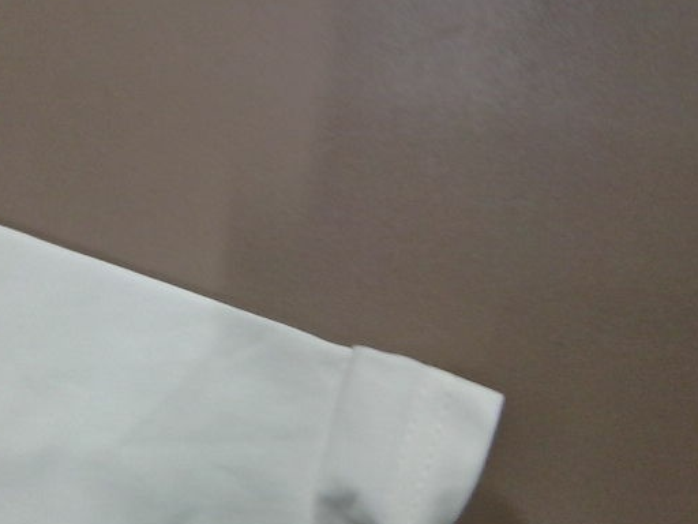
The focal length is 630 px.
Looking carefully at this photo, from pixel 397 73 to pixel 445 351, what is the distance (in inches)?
3.45

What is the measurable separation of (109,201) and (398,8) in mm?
110

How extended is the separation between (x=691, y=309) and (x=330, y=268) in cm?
10.9

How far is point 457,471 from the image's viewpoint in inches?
6.79

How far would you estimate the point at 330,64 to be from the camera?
0.645 feet

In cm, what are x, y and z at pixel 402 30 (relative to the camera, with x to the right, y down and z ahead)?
(1.7, -7.2, 19.4)

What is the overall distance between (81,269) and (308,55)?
100 mm

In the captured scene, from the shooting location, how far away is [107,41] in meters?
0.203

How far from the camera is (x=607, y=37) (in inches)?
7.43

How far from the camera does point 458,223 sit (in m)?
0.194

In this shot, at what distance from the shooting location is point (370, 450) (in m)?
0.183

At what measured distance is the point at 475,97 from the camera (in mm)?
193

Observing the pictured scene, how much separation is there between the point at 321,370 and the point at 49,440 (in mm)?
91

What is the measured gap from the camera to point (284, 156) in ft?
0.651

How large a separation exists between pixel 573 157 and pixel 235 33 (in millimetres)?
112

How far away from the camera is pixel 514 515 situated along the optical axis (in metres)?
0.193

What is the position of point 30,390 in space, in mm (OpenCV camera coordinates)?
(-102, 41, 205)

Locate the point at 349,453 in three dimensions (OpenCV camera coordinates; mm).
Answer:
(0, 56, 187)
